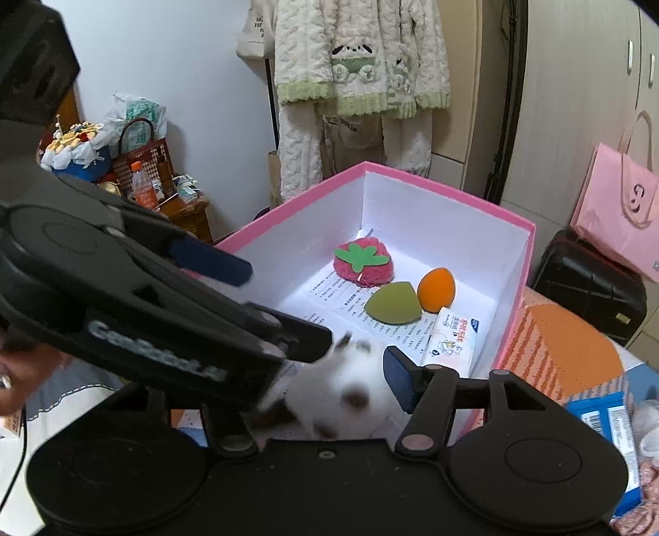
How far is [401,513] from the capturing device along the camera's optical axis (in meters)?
0.04

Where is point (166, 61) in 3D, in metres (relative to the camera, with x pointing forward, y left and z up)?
(0.799, 0.594, 0.834)

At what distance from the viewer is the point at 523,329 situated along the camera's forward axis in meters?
0.29

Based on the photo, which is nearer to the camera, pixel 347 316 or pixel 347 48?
pixel 347 316

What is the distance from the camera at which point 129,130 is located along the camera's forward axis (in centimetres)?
77.5

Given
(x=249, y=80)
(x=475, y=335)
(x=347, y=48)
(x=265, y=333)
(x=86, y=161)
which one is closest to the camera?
(x=265, y=333)

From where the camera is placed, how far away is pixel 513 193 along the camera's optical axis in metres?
0.81

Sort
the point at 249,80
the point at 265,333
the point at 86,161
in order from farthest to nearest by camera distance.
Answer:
the point at 249,80 → the point at 86,161 → the point at 265,333

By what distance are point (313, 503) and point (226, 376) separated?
0.04 metres

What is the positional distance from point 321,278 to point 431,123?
3.008ft

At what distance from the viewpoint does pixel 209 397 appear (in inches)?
2.65

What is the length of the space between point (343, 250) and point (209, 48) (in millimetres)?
1141

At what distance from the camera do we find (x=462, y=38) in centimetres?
68.3

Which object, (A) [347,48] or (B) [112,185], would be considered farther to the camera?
(B) [112,185]

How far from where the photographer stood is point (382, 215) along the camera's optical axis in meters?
0.37

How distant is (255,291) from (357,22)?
722mm

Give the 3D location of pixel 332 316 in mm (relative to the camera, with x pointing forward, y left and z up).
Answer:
(313, -7, -31)

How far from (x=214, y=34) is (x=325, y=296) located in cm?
120.3

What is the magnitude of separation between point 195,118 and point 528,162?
3.965ft

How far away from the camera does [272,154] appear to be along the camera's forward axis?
4.065 feet

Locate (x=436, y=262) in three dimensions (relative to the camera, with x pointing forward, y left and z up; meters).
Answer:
(0.351, -0.133, 0.028)

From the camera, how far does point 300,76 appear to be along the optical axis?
1.891ft

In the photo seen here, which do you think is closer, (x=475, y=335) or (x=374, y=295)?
(x=475, y=335)
